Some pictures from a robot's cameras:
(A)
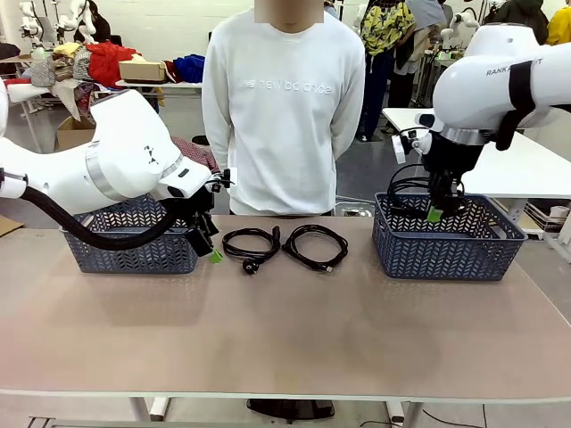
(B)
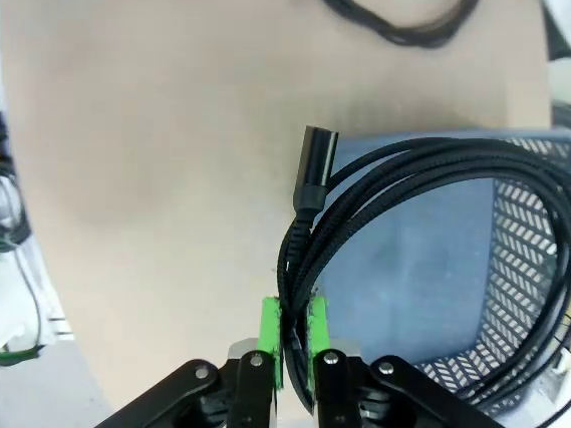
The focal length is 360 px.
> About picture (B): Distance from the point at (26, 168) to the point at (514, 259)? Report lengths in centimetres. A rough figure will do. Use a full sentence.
The direct distance between the point at (514, 259) and the point at (26, 168) works out to 52 cm.
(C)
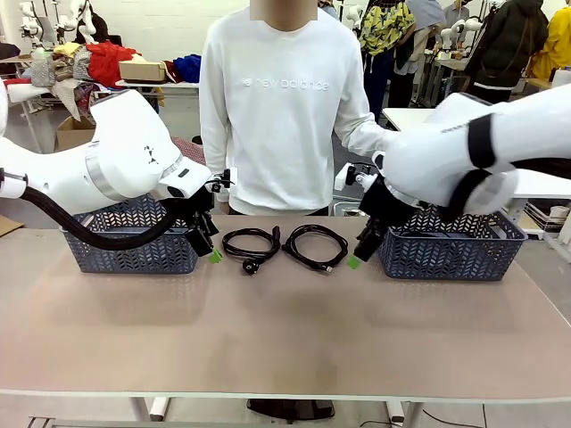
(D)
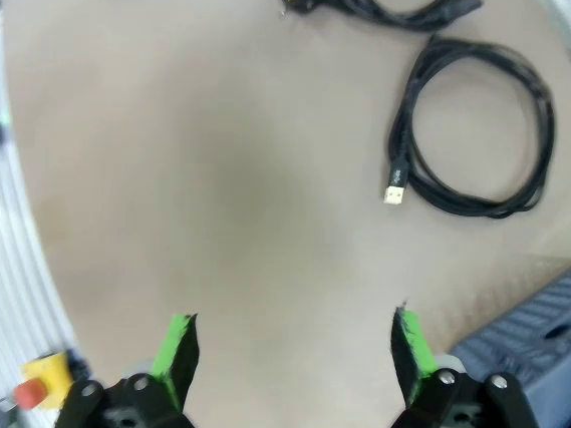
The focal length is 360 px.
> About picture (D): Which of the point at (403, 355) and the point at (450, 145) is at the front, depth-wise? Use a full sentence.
Comparing the point at (403, 355) and the point at (450, 145), the smaller distance from the camera belongs to the point at (403, 355).
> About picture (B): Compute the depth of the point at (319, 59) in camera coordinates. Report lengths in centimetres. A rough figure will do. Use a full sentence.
From the look of it, the point at (319, 59) is 30 cm from the camera.
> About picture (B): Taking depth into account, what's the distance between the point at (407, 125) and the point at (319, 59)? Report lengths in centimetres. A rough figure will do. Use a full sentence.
The 3D distance between the point at (407, 125) and the point at (319, 59) comes to 10 cm.
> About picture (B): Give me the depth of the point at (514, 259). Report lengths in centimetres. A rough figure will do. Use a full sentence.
The distance from the camera to the point at (514, 259) is 32 cm.
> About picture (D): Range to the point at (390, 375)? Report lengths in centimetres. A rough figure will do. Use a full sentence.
The point at (390, 375) is at a depth of 28 cm.
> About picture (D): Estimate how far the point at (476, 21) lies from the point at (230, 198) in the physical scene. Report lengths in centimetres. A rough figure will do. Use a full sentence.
The direct distance between the point at (230, 198) and the point at (476, 21) works out to 30 cm.
